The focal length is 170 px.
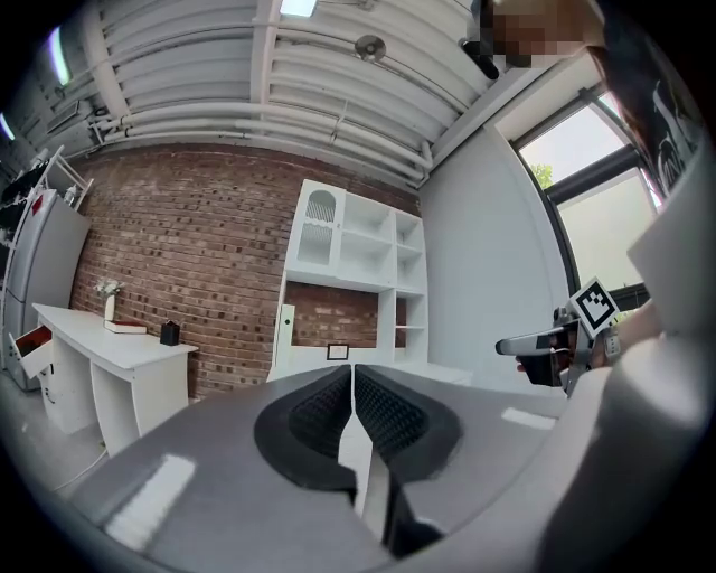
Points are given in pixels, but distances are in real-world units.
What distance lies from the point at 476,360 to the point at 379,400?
146.3cm

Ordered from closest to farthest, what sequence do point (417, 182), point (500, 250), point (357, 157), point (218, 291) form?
point (218, 291) < point (500, 250) < point (357, 157) < point (417, 182)

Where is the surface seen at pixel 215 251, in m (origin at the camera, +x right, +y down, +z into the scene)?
(-0.998, -0.238, 0.996)

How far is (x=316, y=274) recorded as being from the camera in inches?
36.88

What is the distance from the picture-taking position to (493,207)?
1095mm

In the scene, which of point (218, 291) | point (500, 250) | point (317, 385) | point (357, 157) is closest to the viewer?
point (317, 385)

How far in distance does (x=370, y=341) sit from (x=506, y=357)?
3.335 ft

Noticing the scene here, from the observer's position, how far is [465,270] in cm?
130.2

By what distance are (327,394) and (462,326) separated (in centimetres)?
151.0

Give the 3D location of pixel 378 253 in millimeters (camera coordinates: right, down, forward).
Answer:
(194, -252, 1351)

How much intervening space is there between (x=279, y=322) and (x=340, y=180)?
4.793 ft

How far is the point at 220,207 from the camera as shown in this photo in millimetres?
1054

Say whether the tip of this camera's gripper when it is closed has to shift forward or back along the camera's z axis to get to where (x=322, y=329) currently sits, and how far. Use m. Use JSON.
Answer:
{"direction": "forward", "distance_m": 1.077}

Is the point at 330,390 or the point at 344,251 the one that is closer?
the point at 330,390

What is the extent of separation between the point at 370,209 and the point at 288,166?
36.34 inches

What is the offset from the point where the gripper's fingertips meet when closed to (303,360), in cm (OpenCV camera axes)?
(-32.4, 42.1, 85.8)

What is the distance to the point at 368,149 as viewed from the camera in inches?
52.99

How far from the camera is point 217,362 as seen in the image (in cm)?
87.2

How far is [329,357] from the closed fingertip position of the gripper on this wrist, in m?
1.059

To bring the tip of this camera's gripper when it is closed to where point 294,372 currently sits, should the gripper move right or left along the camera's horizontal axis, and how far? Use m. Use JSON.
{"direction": "left", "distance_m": 0.294}

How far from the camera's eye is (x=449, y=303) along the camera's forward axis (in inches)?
55.30

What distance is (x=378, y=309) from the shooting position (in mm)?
1282

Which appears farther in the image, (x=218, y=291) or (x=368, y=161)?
(x=368, y=161)

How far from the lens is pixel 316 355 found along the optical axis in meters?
1.057

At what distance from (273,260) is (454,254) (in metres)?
1.541

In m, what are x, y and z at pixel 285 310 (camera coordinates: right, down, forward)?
(-0.350, 0.133, 0.815)

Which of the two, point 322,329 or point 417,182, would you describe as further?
point 417,182
